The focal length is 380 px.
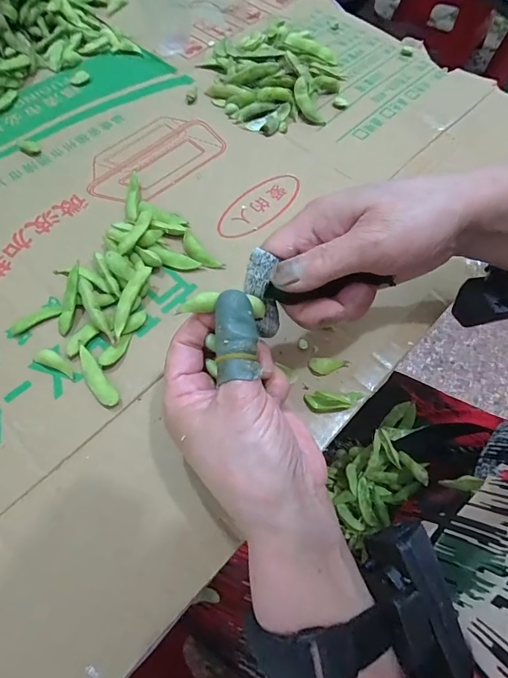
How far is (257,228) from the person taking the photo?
33.7cm

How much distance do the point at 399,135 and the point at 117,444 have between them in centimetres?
39.1

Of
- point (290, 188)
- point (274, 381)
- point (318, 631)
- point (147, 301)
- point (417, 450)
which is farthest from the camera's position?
point (417, 450)

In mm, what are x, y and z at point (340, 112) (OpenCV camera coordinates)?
(90, -236, 398)

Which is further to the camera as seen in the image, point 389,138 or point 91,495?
point 389,138

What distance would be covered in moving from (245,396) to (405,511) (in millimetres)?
304

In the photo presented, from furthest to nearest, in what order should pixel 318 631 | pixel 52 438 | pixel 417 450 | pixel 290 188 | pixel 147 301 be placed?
pixel 417 450 → pixel 290 188 → pixel 147 301 → pixel 52 438 → pixel 318 631

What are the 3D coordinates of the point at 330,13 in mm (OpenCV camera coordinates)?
(96, -407, 479)

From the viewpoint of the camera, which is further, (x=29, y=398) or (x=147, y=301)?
(x=147, y=301)

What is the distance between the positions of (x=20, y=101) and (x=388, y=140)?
391 millimetres

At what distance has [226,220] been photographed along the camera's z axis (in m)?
0.34

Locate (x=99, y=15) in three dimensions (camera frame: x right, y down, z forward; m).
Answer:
(-0.194, -0.407, 0.482)

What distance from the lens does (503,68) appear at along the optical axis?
121.2cm

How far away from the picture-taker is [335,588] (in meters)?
0.18

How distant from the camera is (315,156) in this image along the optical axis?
376 mm

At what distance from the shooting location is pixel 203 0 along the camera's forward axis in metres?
0.49

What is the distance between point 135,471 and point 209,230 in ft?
0.67

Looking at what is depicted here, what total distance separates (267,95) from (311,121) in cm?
5.2

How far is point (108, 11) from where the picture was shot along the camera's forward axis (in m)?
0.49

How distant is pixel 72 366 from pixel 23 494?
0.286 feet

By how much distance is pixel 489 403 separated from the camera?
100.2 cm

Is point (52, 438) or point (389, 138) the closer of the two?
point (52, 438)

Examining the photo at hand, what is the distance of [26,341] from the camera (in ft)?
0.94
